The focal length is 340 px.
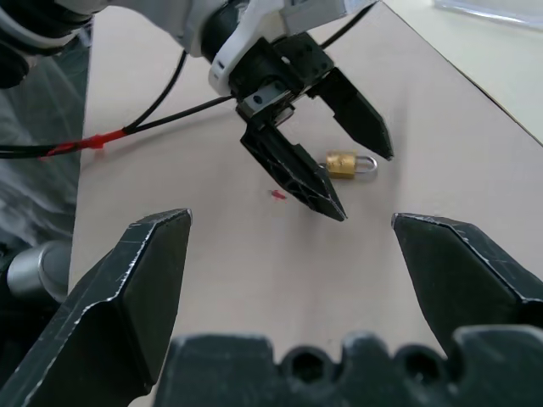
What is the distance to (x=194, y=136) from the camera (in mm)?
309

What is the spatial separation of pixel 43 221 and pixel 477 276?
2.866ft

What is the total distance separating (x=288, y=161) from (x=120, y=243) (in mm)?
147

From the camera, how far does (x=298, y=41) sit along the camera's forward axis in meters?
0.205

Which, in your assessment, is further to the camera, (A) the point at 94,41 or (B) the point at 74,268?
(A) the point at 94,41

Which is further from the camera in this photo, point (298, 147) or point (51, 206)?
point (51, 206)

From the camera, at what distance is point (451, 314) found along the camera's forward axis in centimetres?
7.5

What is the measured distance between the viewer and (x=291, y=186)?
0.214 metres

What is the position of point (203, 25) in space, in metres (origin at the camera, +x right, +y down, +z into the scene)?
(-0.041, -0.111, 0.209)

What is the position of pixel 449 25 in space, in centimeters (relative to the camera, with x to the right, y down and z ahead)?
(20.7, -20.4, 38.5)

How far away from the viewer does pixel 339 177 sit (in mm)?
264

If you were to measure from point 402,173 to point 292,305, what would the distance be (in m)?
0.137

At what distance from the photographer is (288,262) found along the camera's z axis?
0.228 metres

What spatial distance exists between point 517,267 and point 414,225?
1.14 inches

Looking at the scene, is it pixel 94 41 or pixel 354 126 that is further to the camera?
pixel 94 41

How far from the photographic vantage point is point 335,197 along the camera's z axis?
21.1 centimetres

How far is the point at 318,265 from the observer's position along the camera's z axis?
224mm

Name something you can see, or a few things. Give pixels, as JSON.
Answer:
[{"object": "table", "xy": [475, 144]}]
